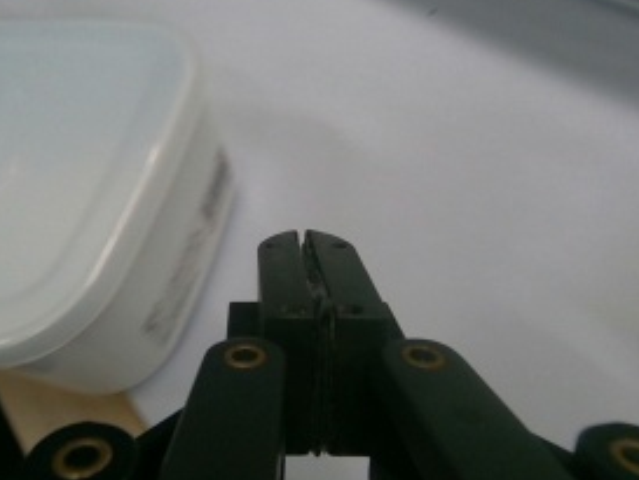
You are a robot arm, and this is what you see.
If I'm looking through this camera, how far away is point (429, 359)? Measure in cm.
~7.3 cm
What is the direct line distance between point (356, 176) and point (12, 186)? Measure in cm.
~12.0 cm
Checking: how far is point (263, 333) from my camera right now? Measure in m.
~0.079 m
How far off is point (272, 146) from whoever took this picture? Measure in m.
~0.213 m
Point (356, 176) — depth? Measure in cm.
~20.0 cm
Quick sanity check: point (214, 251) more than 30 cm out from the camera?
no
